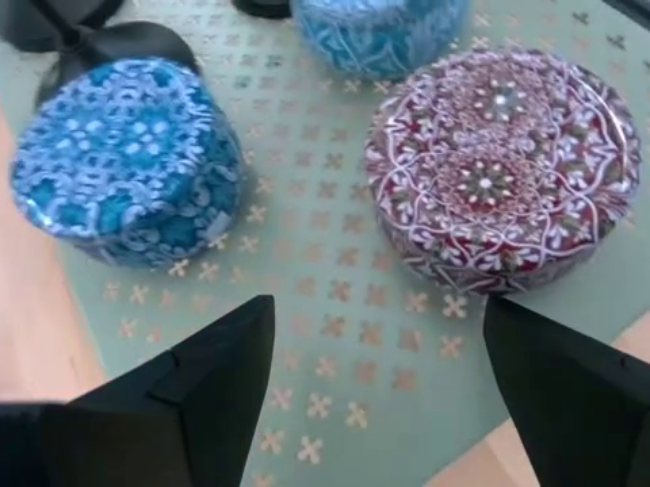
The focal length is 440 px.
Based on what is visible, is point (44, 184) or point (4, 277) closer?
point (44, 184)

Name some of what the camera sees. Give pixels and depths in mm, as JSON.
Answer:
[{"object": "blue puck", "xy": [127, 161], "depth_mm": 119}, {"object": "pink-red puck", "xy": [496, 171], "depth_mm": 94}]

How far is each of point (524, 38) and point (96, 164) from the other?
14.1 cm

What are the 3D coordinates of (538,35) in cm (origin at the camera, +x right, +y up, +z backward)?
(7.3, 7.1, -14.5)

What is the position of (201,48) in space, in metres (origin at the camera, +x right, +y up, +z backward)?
(-0.050, 0.079, -0.179)

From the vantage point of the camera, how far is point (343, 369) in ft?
0.382

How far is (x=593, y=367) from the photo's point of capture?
67 mm

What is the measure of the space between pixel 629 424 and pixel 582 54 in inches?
4.96

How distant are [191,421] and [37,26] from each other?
21.6 cm

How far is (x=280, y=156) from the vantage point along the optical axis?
0.491 ft

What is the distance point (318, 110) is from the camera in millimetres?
155

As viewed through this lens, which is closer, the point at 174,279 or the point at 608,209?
the point at 608,209

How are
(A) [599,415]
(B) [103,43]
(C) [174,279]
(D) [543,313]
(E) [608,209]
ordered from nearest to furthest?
1. (A) [599,415]
2. (E) [608,209]
3. (D) [543,313]
4. (C) [174,279]
5. (B) [103,43]

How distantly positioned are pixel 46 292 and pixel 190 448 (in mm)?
313

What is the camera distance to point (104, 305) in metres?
0.145

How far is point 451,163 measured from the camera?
0.319 feet

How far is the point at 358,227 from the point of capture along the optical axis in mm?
132

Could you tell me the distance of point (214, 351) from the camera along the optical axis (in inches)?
2.98
